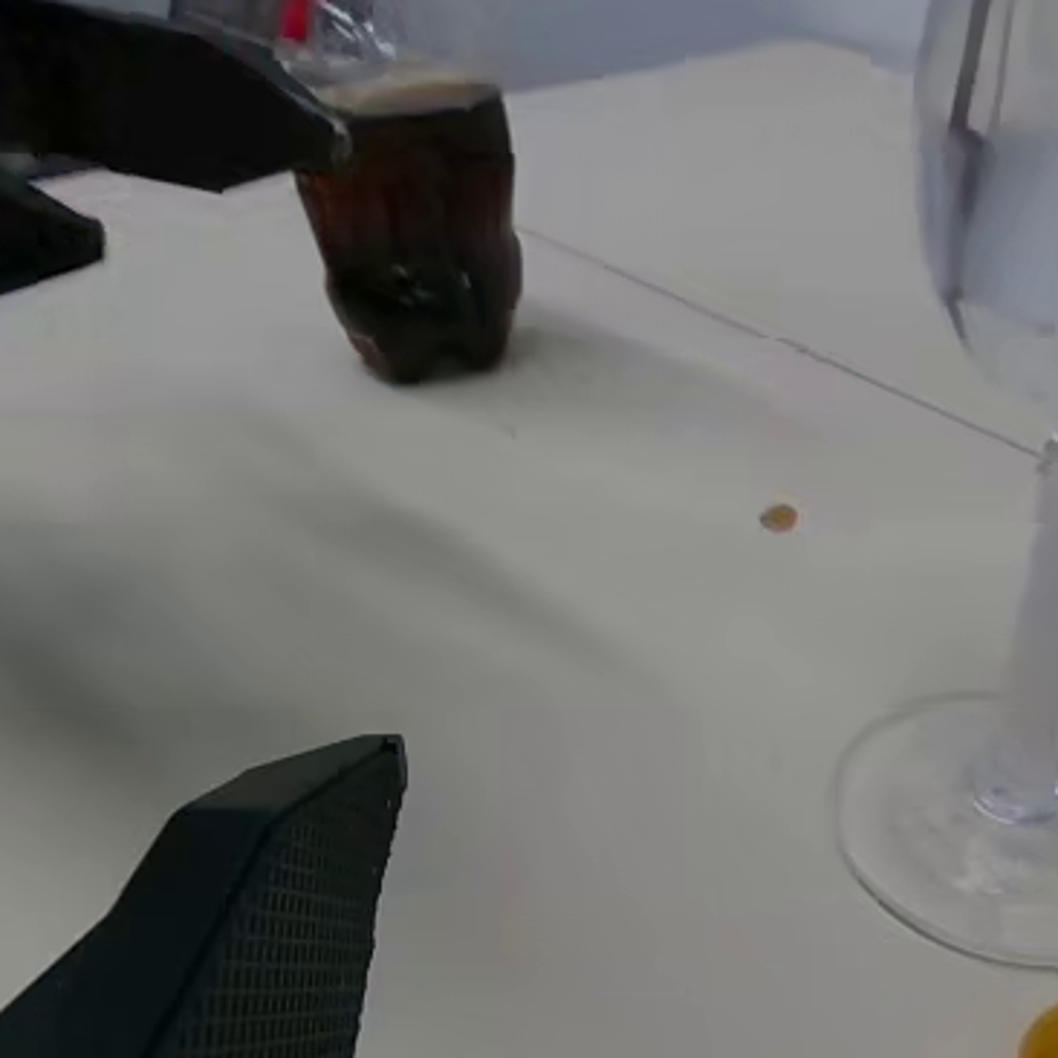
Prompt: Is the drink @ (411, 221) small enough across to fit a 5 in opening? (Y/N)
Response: Y

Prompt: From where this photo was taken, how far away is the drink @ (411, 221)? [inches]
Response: 13.5 in

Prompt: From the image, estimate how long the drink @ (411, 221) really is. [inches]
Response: 3.4 in

